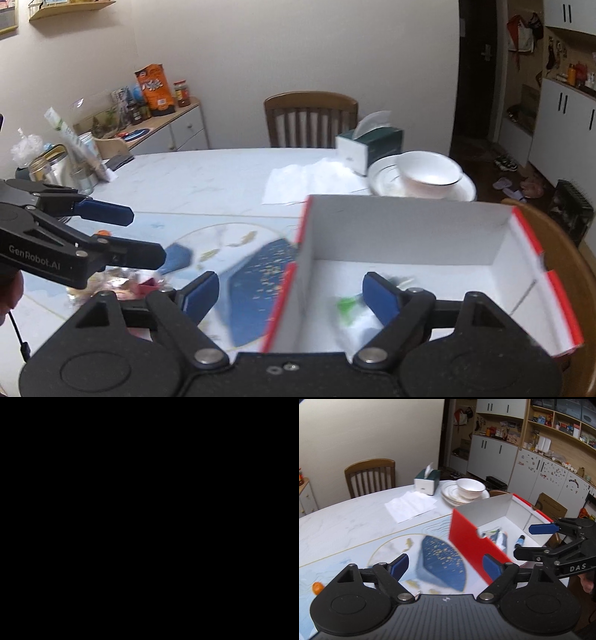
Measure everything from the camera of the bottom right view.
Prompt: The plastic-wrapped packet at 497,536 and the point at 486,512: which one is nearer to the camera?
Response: the plastic-wrapped packet at 497,536

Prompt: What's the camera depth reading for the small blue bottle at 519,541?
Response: 39.1 cm

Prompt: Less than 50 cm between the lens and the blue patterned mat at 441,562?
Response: yes

